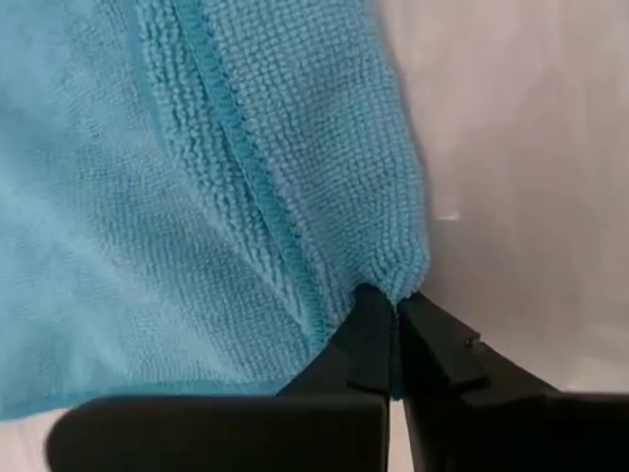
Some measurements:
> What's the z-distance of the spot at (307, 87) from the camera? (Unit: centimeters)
Around 10.9 centimeters.
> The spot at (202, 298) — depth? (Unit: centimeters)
About 12.5 centimeters.
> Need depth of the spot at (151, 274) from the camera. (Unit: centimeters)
12.8 centimeters.
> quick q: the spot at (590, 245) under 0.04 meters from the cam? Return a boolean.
false
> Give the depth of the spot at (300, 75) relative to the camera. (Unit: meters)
Roughly 0.109 meters.
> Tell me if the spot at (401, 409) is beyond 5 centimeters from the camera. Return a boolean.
true
